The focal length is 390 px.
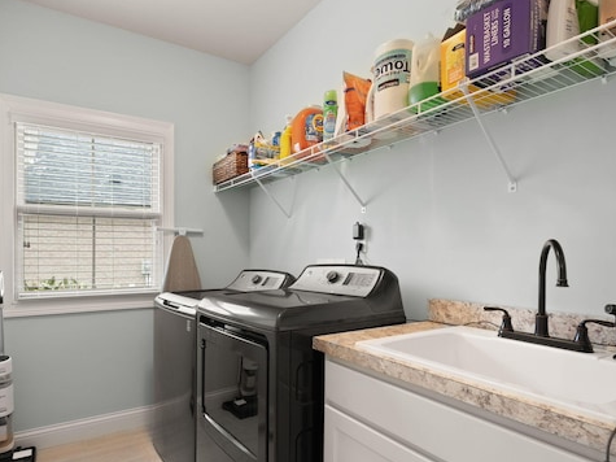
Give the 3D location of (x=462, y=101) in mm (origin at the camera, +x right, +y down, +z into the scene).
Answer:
(501, -423, 1363)

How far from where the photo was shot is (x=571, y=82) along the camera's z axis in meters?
1.31

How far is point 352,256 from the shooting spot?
210 cm

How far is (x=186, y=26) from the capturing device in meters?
2.62

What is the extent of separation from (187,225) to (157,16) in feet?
4.57

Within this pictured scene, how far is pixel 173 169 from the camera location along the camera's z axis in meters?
2.77

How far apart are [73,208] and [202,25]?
4.91 feet

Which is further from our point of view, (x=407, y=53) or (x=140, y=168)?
(x=140, y=168)

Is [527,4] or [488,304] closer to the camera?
[527,4]

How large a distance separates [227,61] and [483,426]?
119 inches

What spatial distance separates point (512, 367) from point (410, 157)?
0.96 meters

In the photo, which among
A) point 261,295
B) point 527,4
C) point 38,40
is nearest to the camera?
point 527,4

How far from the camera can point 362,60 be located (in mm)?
2115

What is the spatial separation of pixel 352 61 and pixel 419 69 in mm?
851

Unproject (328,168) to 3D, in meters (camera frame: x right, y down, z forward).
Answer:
(0.11, -0.36, 2.27)

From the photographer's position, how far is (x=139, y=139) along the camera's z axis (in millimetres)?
2675

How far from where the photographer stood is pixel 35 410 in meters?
2.22

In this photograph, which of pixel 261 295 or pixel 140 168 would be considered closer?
pixel 261 295

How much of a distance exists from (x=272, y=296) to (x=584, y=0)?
1.36 metres

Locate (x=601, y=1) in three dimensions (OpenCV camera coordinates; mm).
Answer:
(720, -567, 1073)

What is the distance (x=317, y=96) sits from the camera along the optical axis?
2428 millimetres

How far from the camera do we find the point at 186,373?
1.88 metres

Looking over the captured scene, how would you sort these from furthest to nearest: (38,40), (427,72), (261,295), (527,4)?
(38,40) → (261,295) → (427,72) → (527,4)
